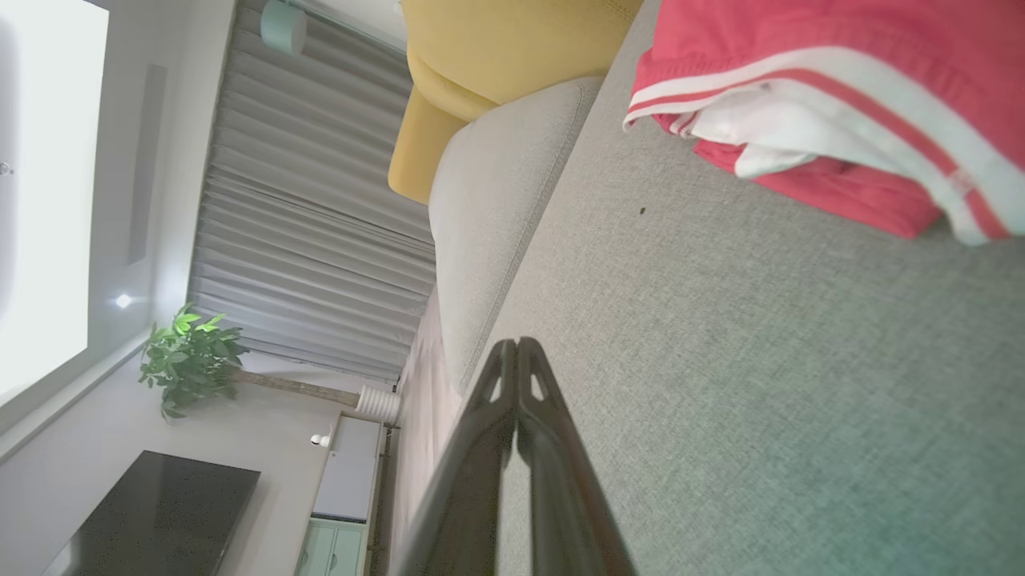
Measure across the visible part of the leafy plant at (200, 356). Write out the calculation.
Actual size ≈ 71.7 cm
Edges: (157, 385), (239, 332)
Size in the image = √((239 - 157)² + (385 - 332)²) = 98 px
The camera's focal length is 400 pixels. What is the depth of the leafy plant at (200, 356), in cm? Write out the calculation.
Depth = focal length · actual size / size in the image = 400 · 71.7 / 98 = 292.7 cm
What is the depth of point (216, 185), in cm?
318.4
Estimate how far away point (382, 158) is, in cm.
331.2
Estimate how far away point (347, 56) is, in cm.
298.8
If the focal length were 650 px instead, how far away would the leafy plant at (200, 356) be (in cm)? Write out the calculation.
Depth = focal length · actual size / size in the image = 650 · 71.7 / 98 = 475.6 cm
